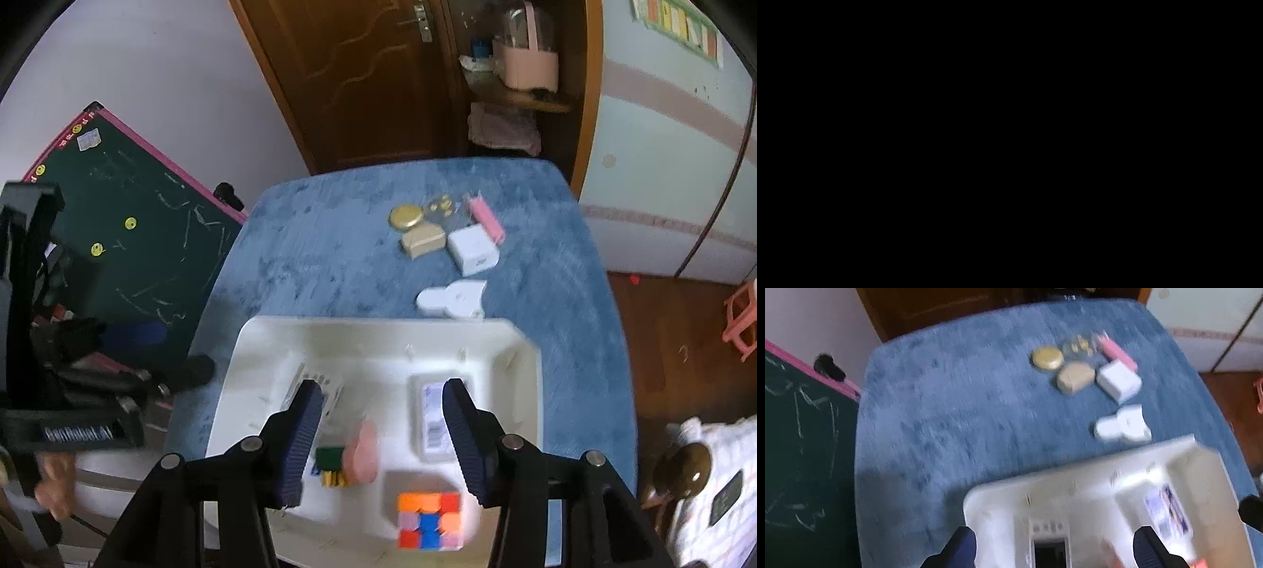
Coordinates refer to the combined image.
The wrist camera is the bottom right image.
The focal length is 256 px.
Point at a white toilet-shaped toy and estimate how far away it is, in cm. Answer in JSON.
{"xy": [1124, 425], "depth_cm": 36.6}
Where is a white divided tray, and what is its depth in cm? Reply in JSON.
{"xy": [1002, 502], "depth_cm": 29.7}
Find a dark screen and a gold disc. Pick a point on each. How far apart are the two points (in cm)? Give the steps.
Dark screen: pixel (1049, 555), depth ≈ 28.8 cm
Gold disc: pixel (1047, 358), depth ≈ 41.0 cm
Offset across the image ≈ 29.0 cm
Depth offset = 41.0 − 28.8 = 12.2 cm
Distance = √(offset across the image² + depth offset²) = √(29.0² + 12.2²) = 31.5 cm
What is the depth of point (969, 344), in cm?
43.5
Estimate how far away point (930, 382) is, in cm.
39.8
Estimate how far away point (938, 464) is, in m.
0.346
